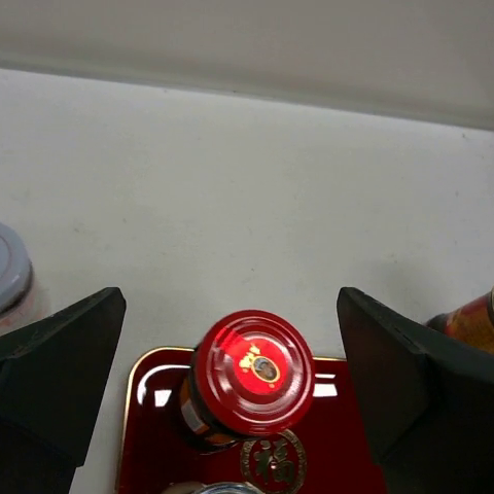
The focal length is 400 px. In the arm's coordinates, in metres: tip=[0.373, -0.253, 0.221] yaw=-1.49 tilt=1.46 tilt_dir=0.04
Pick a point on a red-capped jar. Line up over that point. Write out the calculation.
Red-capped jar: at (247, 386)
Where the gripper would land: (190, 358)
Offset right in the image ≈ 0.029 m
Offset up in the image ≈ -0.013 m
Image right, in the arm's axes = (cos(yaw), sin(yaw)) = (cos(-1.49), sin(-1.49)) = (0.081, -0.997)
Image up, in the arm's axes = (-sin(yaw), cos(yaw)) = (0.997, 0.081)
Move = offset right × image right + offset up × image up = 0.029 × (0.081, -0.997) + (-0.013) × (0.997, 0.081) = (-0.011, -0.030) m
Target = tip + move = (0.373, -0.253) + (-0.011, -0.030) = (0.362, -0.283) m
Length of the move = √((-0.011)² + (-0.030)²) = 0.032 m
Lined up before moving (within 0.02 m)? 0.032 ≥ 0.02, so no
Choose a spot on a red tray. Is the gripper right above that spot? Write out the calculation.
Red tray: at (318, 457)
Where the gripper would land: (190, 358)
Offset right in the image ≈ 0.133 m
Offset up in the image ≈ -0.031 m
Image right, in the arm's axes = (cos(yaw), sin(yaw)) = (cos(-1.49), sin(-1.49)) = (0.081, -0.997)
Image up, in the arm's axes = (-sin(yaw), cos(yaw)) = (0.997, 0.081)
Move = offset right × image right + offset up × image up = 0.133 × (0.081, -0.997) + (-0.031) × (0.997, 0.081) = (-0.020, -0.135) m
Target = tip + move = (0.373, -0.253) + (-0.020, -0.135) = (0.353, -0.388) m
Length of the move = √((-0.020)² + (-0.135)²) = 0.136 m
Lined up (within 0.02 m)? 0.136 ≥ 0.02, so no
